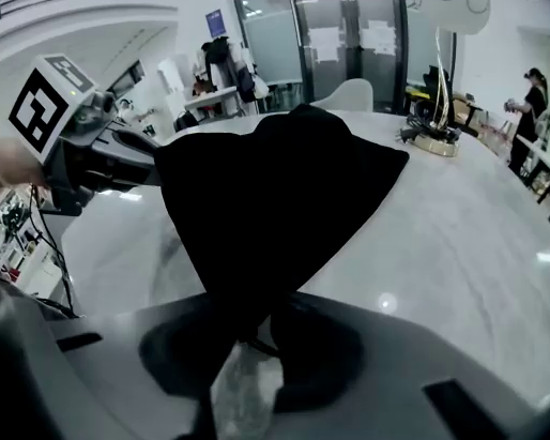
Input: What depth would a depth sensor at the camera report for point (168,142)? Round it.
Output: Approx. 51 cm.
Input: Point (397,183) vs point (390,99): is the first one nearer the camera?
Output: Yes.
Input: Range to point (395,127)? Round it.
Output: Approx. 33 cm.
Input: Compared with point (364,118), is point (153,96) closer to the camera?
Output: No.
